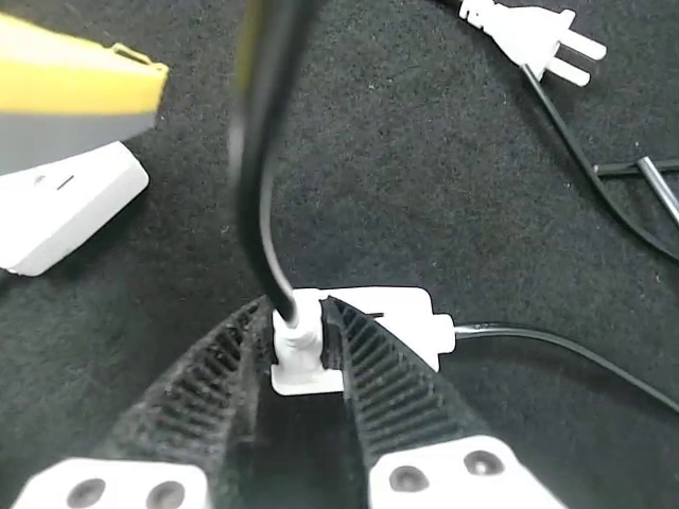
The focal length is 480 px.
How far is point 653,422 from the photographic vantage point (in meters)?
0.160

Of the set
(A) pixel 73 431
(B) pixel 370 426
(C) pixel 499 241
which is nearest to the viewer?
(B) pixel 370 426

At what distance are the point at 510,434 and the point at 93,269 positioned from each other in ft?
0.472

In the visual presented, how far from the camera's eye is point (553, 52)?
16.9 centimetres

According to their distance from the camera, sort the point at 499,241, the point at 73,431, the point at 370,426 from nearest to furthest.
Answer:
1. the point at 370,426
2. the point at 73,431
3. the point at 499,241

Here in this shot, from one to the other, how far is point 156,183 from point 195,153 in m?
0.017

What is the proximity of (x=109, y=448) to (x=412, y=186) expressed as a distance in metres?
0.122

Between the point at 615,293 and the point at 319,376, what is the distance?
110 mm

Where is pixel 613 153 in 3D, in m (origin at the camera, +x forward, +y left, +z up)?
(0.177, -0.103, 0.035)

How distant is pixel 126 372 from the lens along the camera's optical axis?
0.492 feet

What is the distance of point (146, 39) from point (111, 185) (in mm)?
62

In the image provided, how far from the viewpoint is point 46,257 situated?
0.143 m

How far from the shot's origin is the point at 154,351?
15.2cm

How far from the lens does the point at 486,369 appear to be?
159mm

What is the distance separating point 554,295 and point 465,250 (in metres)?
0.034

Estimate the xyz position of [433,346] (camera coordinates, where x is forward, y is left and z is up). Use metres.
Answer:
(0.137, -0.028, -0.028)

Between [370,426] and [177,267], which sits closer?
[370,426]

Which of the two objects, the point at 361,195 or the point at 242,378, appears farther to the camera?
the point at 361,195

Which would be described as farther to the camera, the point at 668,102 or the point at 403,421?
the point at 668,102

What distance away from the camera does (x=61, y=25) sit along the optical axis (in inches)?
6.69

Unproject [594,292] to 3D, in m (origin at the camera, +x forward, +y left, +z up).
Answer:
(0.167, -0.090, -0.015)

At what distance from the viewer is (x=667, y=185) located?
17.7cm

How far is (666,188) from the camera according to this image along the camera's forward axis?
0.565ft
